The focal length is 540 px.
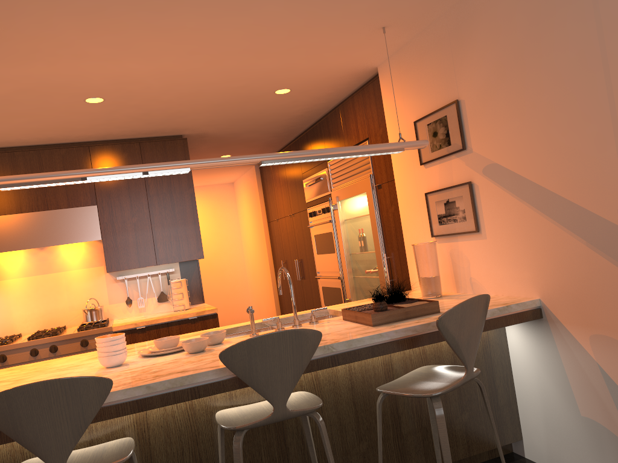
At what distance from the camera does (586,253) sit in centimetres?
241

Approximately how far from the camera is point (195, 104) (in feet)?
13.9

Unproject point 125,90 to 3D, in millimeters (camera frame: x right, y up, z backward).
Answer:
(-1259, 970, -3666)

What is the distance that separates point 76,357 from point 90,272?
2.20 meters

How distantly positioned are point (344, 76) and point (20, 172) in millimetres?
2934

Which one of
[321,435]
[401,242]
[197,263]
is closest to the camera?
[321,435]

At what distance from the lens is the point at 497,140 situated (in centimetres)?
287

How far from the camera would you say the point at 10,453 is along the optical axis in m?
2.18

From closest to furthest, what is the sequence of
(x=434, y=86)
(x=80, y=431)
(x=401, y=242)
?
1. (x=80, y=431)
2. (x=434, y=86)
3. (x=401, y=242)

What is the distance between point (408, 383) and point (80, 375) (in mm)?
1517

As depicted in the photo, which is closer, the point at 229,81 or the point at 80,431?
the point at 80,431

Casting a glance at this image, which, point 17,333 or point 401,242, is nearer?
point 401,242

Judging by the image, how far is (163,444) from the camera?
2378 mm

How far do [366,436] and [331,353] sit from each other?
63cm

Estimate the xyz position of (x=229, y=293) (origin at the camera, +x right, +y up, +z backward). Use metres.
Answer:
(-1.34, -1.04, -9.04)

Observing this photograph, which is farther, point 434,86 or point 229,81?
point 229,81

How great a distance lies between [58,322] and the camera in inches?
196

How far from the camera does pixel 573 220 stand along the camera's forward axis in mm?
2462

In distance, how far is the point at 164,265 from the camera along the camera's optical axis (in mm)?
5315

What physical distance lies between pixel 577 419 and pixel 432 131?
5.98 feet

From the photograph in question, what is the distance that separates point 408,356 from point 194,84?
235cm

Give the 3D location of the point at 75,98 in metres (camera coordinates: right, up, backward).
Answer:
(-1.61, 0.92, -3.69)

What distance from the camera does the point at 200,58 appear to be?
10.8 feet
